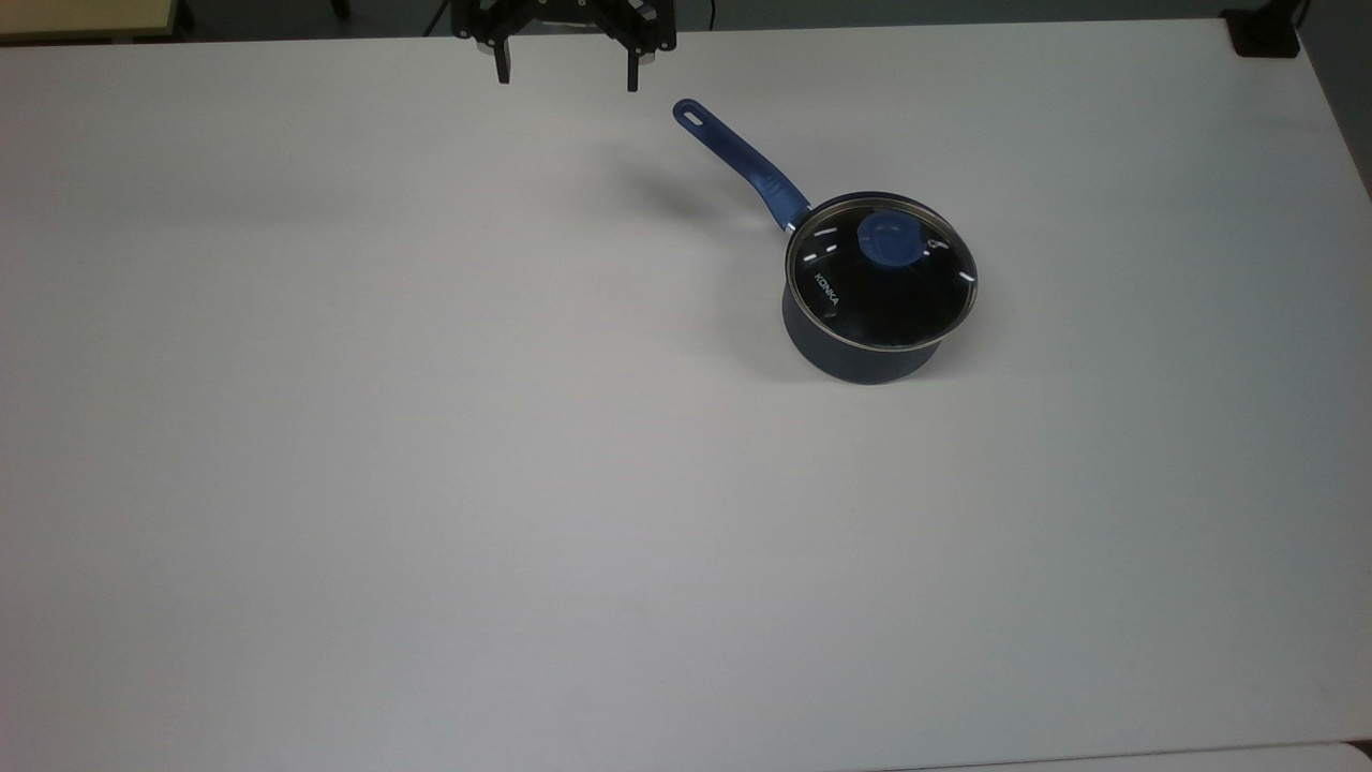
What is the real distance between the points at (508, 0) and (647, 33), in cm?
9.5
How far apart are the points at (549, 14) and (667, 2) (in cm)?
8.0
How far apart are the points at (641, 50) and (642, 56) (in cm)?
1.3
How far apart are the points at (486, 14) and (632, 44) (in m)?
0.102
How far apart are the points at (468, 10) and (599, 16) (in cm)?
8.7
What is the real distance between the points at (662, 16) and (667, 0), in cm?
1.4
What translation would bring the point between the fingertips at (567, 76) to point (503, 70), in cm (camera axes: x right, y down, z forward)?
-4.3, 0.2, -2.0
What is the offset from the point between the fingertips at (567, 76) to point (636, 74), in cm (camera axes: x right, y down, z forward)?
5.1, 0.2, -1.2
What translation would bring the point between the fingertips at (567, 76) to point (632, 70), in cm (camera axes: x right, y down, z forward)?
4.9, 0.3, -2.2
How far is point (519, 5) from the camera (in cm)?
62.1
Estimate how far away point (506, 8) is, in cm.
63.6
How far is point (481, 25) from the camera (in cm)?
64.8
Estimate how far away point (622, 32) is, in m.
0.640
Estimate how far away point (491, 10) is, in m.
0.655
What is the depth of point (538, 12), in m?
0.621
